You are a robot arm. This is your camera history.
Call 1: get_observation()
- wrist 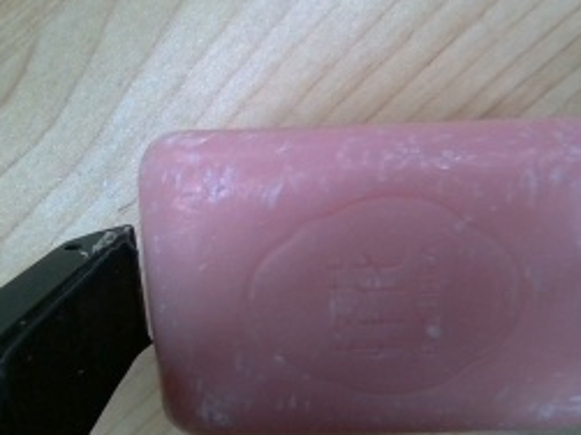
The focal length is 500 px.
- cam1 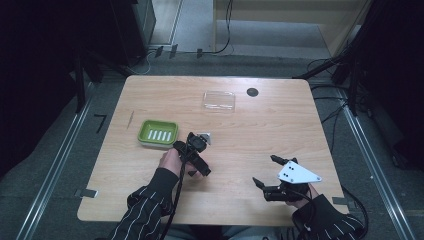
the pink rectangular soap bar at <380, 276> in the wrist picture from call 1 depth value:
7 centimeters
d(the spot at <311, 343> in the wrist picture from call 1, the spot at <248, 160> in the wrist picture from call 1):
3 centimeters
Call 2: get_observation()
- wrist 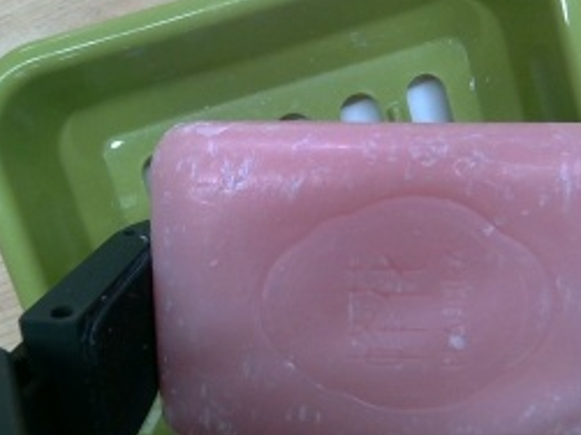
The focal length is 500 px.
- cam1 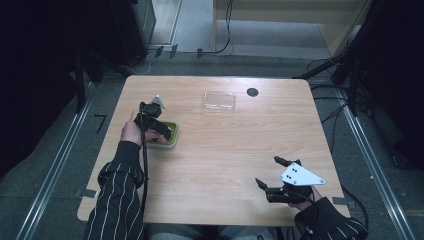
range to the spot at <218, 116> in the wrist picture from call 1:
10 centimeters
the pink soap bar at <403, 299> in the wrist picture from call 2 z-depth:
7 centimeters
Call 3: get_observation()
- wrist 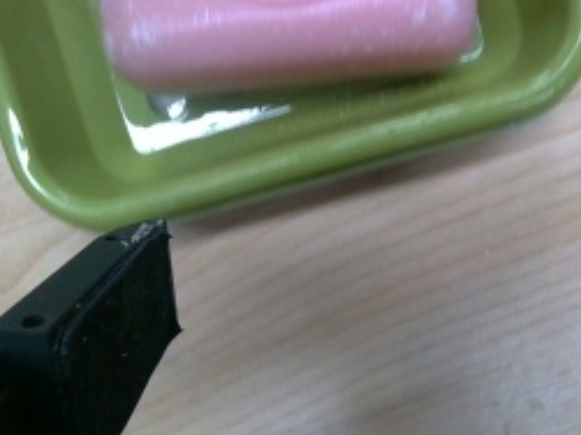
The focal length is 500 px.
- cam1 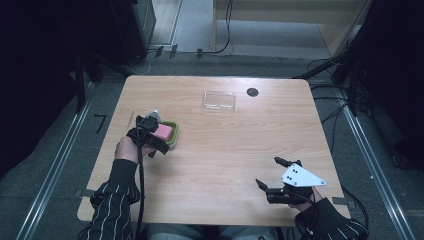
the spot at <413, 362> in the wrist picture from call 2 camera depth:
7 centimeters
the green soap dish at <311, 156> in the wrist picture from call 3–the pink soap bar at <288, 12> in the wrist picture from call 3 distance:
3 centimeters
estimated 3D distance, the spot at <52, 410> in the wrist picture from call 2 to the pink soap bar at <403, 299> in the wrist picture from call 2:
5 centimeters
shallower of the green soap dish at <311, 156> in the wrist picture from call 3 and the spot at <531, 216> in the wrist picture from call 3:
the green soap dish at <311, 156> in the wrist picture from call 3
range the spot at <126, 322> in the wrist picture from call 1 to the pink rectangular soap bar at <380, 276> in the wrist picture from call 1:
4 centimeters
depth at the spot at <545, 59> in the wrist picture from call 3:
10 centimeters
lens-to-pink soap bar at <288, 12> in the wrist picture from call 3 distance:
10 centimeters
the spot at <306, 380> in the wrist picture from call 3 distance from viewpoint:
15 centimeters
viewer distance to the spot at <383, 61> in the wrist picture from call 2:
13 centimeters
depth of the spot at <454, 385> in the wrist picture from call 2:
7 centimeters
